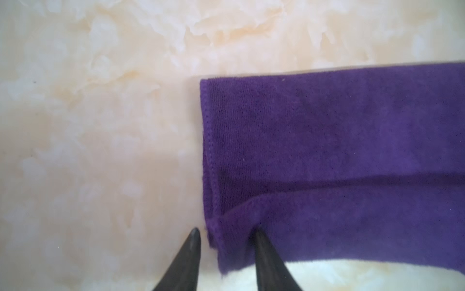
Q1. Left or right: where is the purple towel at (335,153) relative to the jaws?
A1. right

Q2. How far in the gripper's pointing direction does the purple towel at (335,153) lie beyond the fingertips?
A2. 0.032 m

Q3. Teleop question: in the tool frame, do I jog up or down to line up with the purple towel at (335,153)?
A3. up

